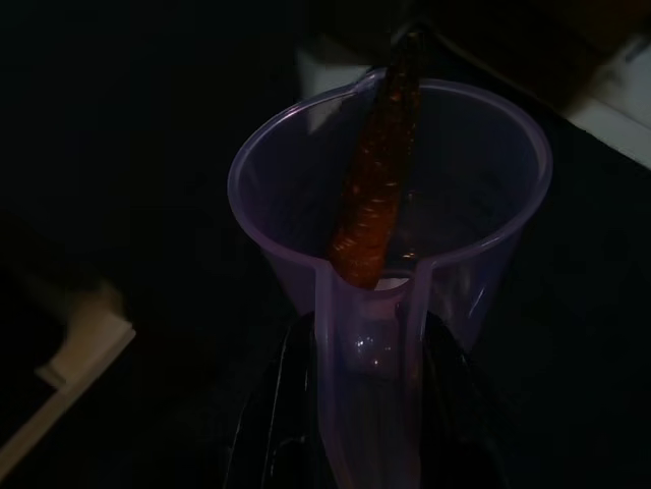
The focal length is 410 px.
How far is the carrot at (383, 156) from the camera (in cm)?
11.7
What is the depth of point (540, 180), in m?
0.12
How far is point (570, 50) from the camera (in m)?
0.81
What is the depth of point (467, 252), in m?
0.10
